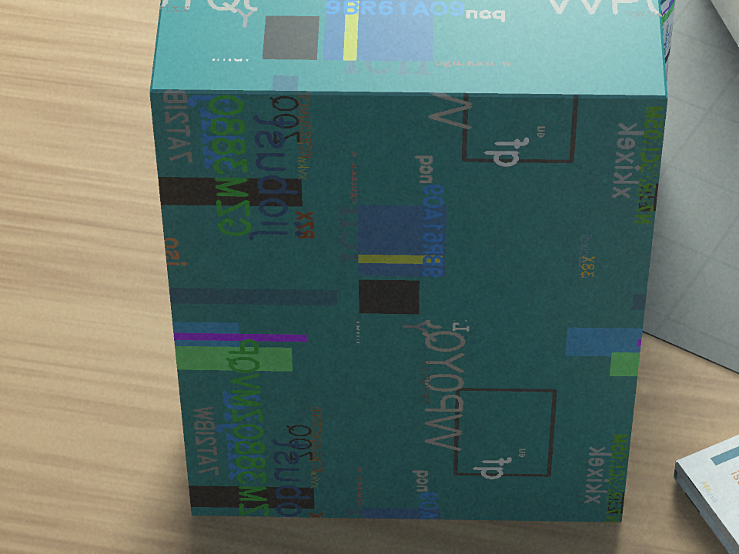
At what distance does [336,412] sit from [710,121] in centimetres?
25.9

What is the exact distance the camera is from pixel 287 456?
0.891 metres

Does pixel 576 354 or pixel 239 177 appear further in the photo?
pixel 576 354

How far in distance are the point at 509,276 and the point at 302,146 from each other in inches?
3.42

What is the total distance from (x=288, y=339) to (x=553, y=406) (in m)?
0.095

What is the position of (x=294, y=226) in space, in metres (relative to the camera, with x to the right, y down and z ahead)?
(-0.024, -0.016, 0.803)

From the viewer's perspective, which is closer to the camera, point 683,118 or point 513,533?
point 513,533

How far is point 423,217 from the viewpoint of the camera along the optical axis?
799 mm

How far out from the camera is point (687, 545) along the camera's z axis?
35.75 inches

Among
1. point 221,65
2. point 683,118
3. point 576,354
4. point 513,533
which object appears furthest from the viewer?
point 683,118

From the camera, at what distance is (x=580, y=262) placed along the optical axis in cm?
81.2

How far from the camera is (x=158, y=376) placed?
96.2 centimetres

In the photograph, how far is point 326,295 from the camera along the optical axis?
82.7cm

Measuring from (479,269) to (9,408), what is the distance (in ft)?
0.733

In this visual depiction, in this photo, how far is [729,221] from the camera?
3.322 feet

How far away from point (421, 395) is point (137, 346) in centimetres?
15.2

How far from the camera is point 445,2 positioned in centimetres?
78.6

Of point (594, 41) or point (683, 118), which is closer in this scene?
point (594, 41)

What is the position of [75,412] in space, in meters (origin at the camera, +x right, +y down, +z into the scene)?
(-0.109, 0.050, 0.951)

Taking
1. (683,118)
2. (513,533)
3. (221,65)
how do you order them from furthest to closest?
(683,118), (513,533), (221,65)

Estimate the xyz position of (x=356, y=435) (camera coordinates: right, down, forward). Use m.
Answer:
(-0.005, 0.055, 0.881)

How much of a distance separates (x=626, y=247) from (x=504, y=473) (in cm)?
12.3

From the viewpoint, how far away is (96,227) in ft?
3.328
